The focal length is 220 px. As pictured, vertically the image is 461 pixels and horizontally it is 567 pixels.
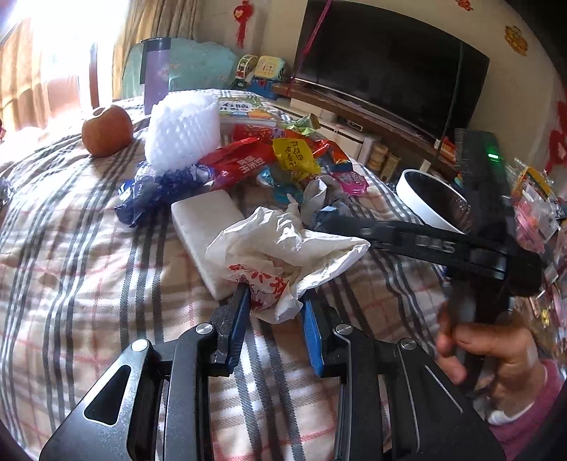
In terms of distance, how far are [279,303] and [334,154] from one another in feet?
0.630

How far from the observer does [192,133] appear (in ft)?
0.510

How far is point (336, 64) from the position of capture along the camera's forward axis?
3.499 ft

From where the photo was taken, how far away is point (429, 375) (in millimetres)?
46

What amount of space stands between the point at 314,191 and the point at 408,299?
0.135 m

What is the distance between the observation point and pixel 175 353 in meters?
0.062

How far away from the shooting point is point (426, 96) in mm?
810

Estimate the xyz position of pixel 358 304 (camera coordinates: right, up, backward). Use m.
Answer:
(0.069, -0.058, -0.161)

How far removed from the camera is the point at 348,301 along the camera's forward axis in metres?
0.163

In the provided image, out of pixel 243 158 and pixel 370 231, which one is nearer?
pixel 370 231

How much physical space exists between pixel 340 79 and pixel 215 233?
4.826ft

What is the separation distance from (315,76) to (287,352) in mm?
1607

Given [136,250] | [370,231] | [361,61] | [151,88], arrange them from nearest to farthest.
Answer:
1. [370,231]
2. [136,250]
3. [151,88]
4. [361,61]

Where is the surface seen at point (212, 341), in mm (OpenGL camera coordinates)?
(-23, -41, -73)

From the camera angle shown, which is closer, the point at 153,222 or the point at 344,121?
the point at 153,222

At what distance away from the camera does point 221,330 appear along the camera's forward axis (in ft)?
0.257

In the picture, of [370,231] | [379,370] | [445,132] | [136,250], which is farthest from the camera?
[445,132]

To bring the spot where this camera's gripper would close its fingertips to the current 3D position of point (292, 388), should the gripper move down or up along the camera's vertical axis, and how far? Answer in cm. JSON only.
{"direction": "down", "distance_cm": 5.9}

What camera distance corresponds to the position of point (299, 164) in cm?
21.4

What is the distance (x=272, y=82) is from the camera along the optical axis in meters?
1.288

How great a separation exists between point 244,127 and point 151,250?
0.252 meters

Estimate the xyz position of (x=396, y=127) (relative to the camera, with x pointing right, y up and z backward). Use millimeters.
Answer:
(701, 604, -997)

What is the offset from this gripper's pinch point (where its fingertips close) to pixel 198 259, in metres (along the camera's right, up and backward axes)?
(-0.047, 0.018, -0.003)

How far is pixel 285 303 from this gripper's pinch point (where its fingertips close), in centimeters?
2.7

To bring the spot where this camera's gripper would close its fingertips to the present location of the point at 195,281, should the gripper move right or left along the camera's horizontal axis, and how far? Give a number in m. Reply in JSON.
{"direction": "left", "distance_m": 0.056}

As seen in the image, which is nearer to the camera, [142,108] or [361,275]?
[361,275]

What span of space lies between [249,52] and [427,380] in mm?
2108
